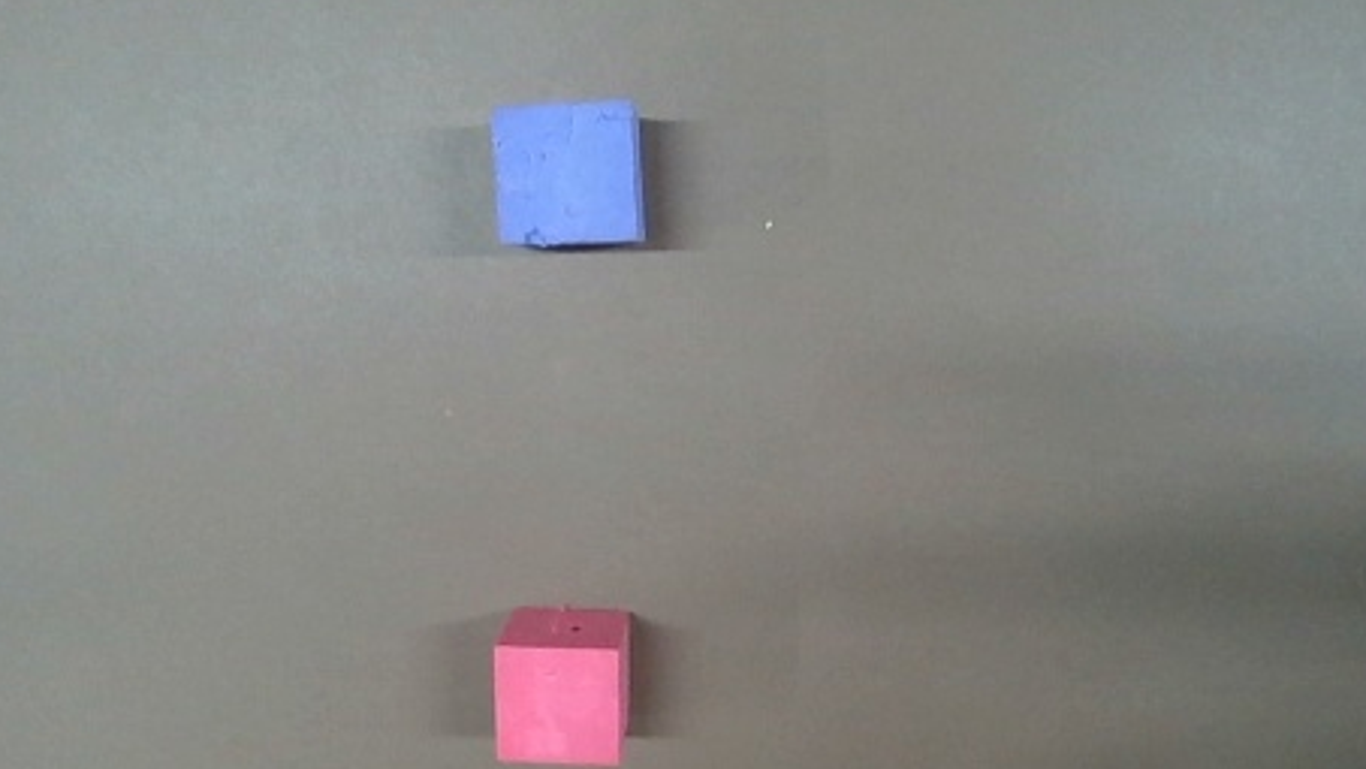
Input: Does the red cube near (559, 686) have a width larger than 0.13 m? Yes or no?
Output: No
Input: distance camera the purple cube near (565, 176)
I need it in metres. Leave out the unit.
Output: 0.503
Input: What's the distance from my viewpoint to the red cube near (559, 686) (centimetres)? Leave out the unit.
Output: 55.7
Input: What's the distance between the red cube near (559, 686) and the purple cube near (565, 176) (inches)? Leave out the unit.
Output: 9.2
